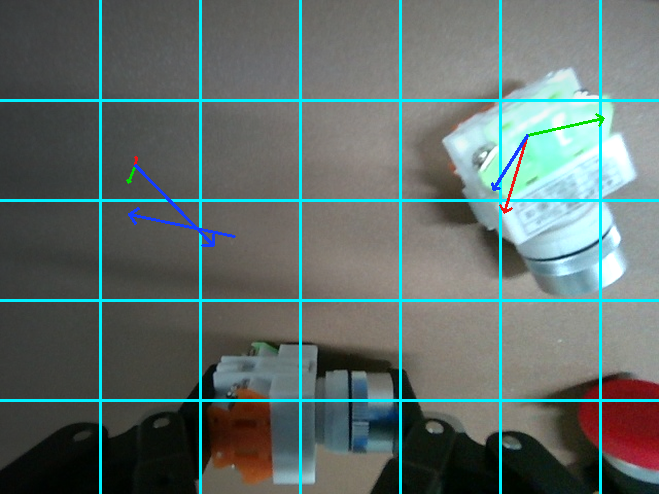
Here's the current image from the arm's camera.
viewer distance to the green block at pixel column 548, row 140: 100 millimeters.
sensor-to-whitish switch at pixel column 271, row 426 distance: 121 millimeters.
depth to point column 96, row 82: 124 millimeters.
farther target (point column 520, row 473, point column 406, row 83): Point column 406, row 83.
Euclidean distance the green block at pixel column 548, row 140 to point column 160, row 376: 154 millimeters.
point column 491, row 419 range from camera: 162 millimeters.
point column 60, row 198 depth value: 134 millimeters.
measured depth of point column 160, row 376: 155 millimeters.
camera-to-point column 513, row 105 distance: 104 millimeters.
